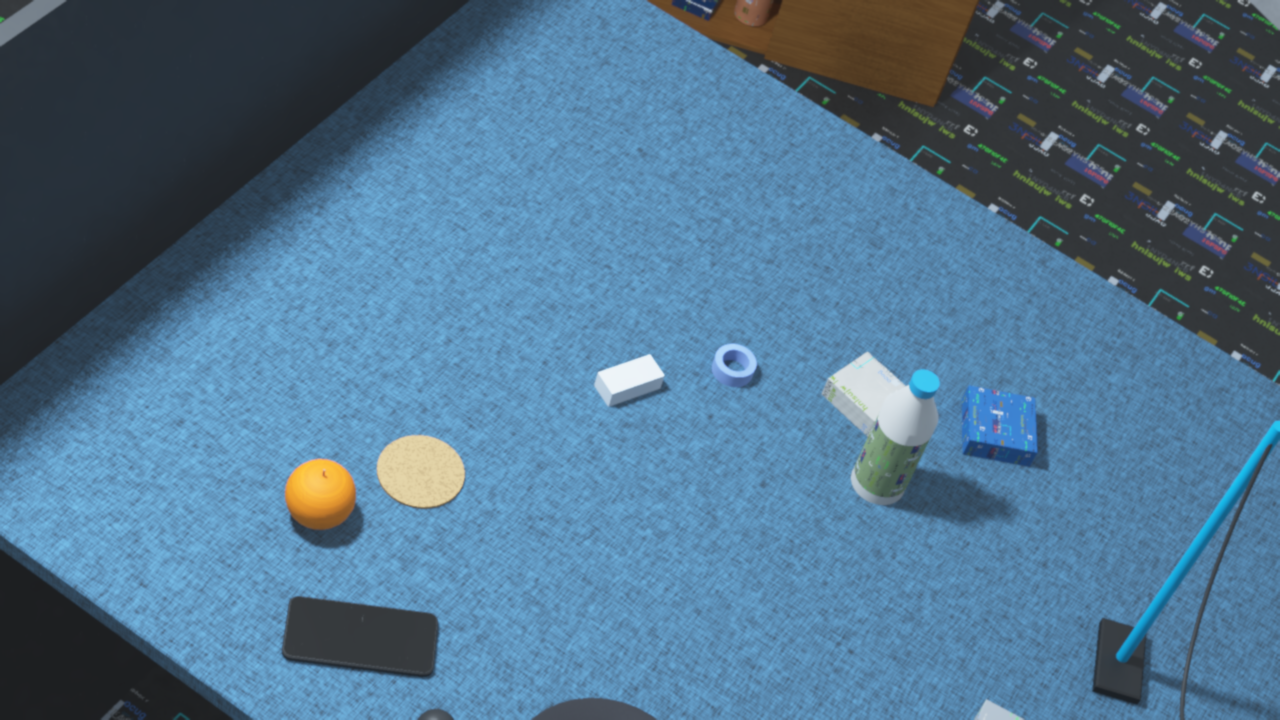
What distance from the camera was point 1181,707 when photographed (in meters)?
2.175

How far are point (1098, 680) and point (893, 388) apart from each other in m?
0.409

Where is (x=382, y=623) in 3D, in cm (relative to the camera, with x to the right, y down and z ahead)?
(-26.1, 26.7, 230.6)

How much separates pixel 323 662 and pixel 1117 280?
90.27 inches

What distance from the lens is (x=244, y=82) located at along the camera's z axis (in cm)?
249.9

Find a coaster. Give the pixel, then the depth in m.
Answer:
[420,472], 2.436 m

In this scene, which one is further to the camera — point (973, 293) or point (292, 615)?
point (973, 293)

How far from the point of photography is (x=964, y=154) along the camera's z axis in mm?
4304

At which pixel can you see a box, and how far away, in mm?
(861, 390), 2593 mm

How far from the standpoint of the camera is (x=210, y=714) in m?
3.266

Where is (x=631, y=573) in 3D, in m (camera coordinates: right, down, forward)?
(-0.009, 0.227, 2.413)

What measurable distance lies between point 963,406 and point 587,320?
0.448 m

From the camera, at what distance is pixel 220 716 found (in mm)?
3267

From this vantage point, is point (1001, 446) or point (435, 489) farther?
point (1001, 446)

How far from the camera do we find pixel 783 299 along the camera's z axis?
2700mm

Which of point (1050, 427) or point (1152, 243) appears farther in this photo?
point (1152, 243)

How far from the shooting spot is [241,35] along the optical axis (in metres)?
2.430

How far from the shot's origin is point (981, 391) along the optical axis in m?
2.630

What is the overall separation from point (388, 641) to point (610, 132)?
2.629 ft
